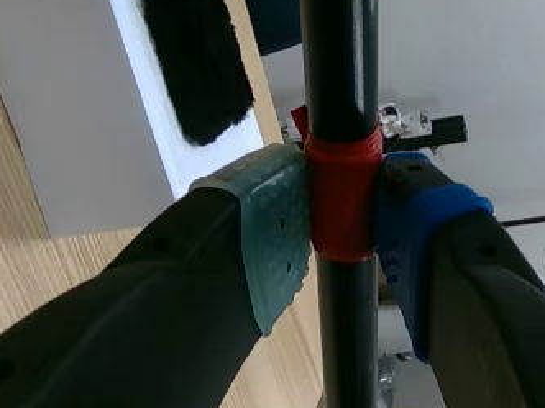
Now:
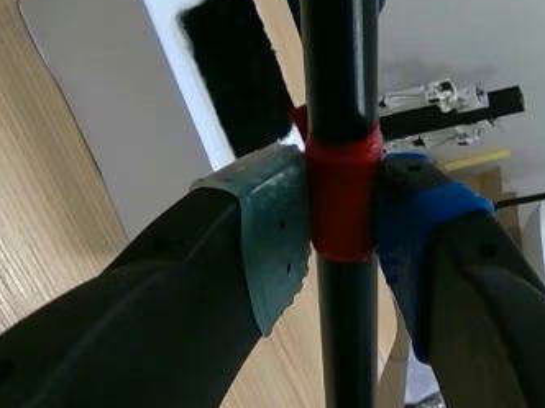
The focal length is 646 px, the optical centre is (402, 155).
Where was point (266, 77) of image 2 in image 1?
[224, 53]
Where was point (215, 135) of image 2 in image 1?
[162, 108]
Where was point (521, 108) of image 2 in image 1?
[463, 138]
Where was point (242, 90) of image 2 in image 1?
[195, 62]
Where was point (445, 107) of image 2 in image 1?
[388, 132]
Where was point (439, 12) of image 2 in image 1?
[387, 34]
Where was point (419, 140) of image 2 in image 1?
hidden
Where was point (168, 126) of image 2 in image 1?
[106, 93]
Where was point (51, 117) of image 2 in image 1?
out of view
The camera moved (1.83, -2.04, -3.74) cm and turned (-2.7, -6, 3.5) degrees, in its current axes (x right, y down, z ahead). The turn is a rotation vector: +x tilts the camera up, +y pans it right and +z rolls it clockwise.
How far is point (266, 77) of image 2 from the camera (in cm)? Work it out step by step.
In image 1: (224, 53)
Lens distortion: small
Without the rotation = (224, 53) rotated by (2.7, 6, -3.5) degrees = (287, 33)
Parallax in y = 33 − 77 = -44 px
Pixels from centre = 33 − 155 = -122 px
Depth = (focal length × move down − pixels from centre × move ahead) / parallax = (646 × (-2.04) − (-122) × (-3.74)) / (-44) = (-1317.84 − 456.28) / (-44) = -1774.12 / (-44) = 40.3 cm
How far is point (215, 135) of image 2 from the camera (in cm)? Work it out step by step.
In image 1: (162, 108)
Lens distortion: small
Without the rotation = (162, 108) rotated by (2.7, 6, -3.5) degrees = (232, 92)
Parallax in y = 92 − 135 = -43 px
Pixels from centre = 92 − 155 = -63 px
Depth = (focal length × move down − pixels from centre × move ahead) / parallax = (646 × (-2.04) − (-63) × (-3.74)) / (-43) = (-1317.84 − 235.62) / (-43) = -1553.46 / (-43) = 36.1 cm
